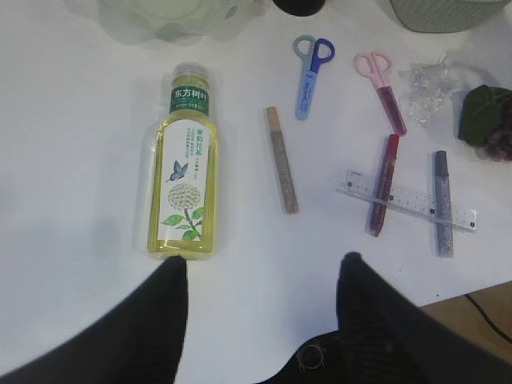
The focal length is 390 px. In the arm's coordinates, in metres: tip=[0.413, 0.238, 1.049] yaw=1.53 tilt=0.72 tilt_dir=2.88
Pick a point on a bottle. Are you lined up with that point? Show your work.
Bottle: at (184, 204)
Where the gripper would land if it went straight down: (203, 304)
Gap right in the image ≈ -0.025 m
Gap up in the image ≈ 0.083 m
Image right, in the arm's axes = (cos(yaw), sin(yaw)) = (cos(1.53), sin(1.53)) = (0.041, 0.999)
Image up, in the arm's axes = (-sin(yaw), cos(yaw)) = (-0.999, 0.041)
Move = gap right × image right + gap up × image up = -0.025 × (0.041, 0.999) + 0.083 × (-0.999, 0.041) = (-0.084, -0.022) m
Target = tip + move = (0.413, 0.238) + (-0.084, -0.022) = (0.329, 0.216) m
Distance to move = √((-0.084)² + (-0.022)²) = 0.087 m
Lined up (within 0.02 m)? 0.087 ≥ 0.02, so no
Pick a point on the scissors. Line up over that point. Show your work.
Scissors: at (312, 62)
Where the gripper would land if it went straight down: (203, 304)
Gap right in the image ≈ 0.121 m
Gap up in the image ≈ 0.293 m
Image right, in the arm's axes = (cos(yaw), sin(yaw)) = (cos(1.53), sin(1.53)) = (0.041, 0.999)
Image up, in the arm's axes = (-sin(yaw), cos(yaw)) = (-0.999, 0.041)
Move = gap right × image right + gap up × image up = 0.121 × (0.041, 0.999) + 0.293 × (-0.999, 0.041) = (-0.288, 0.133) m
Target = tip + move = (0.413, 0.238) + (-0.288, 0.133) = (0.125, 0.371) m
Distance to move = √((-0.288)² + 0.133²) = 0.317 m
Lined up before moving (within 0.02 m)? 0.317 ≥ 0.02, so no
